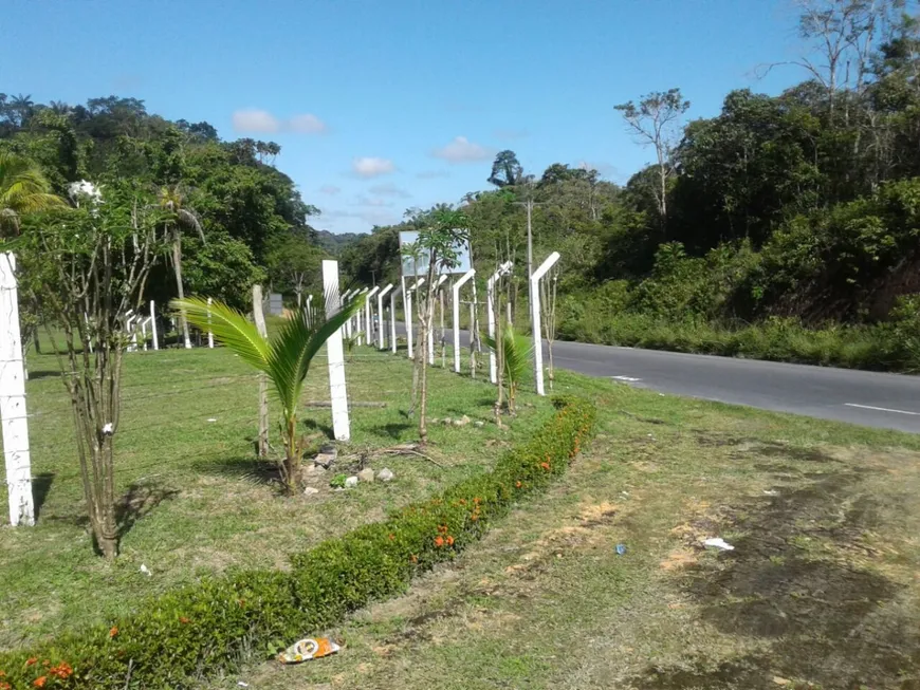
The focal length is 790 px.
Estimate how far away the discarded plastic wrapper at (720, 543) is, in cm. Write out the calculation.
Opposite edges: (703, 541), (734, 548)
True size ≈ 21.8 cm
Size in pixels = √((734 - 703)² + (548 - 541)²) = 32 px
Depth = focal length · true size / size in pixels = 790 · 21.8 / 32 = 538.2 cm
